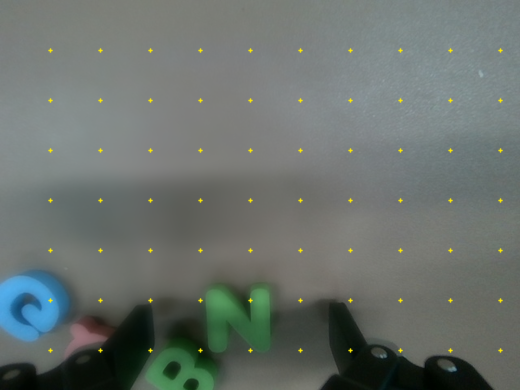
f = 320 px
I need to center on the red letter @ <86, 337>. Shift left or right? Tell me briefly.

To center on the red letter @ <86, 337>, the arm must translate left.

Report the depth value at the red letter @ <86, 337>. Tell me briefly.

Seen from the camera, the red letter @ <86, 337> lies at a depth of 0.150 m.

